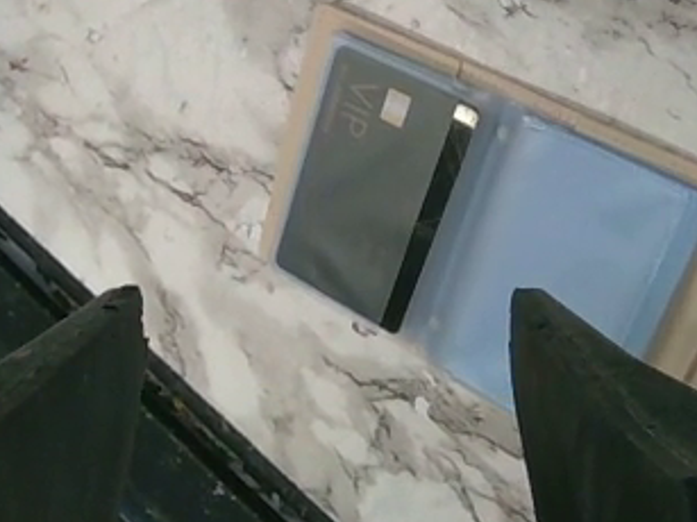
1. Point 1,94 — depth in cm? Answer in a sentence.
Looking through the camera, point 1,94 is about 42.8 cm away.
2. Point 418,366 — depth in cm? Answer in a sentence.
Looking through the camera, point 418,366 is about 32.4 cm away.
3. Point 96,450 — depth in cm? Answer in a sentence.
Looking through the camera, point 96,450 is about 12.2 cm away.
